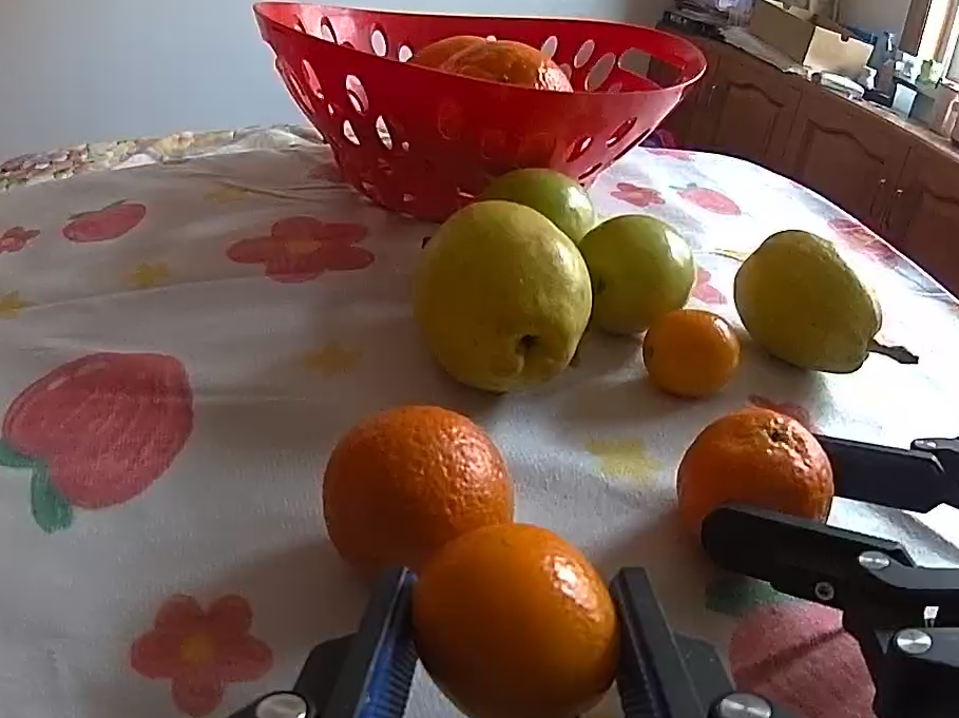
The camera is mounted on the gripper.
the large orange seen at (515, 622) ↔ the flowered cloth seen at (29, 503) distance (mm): 157
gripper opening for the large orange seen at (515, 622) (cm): 3.6
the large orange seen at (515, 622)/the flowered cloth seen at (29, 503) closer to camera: large orange
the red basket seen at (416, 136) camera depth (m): 0.254
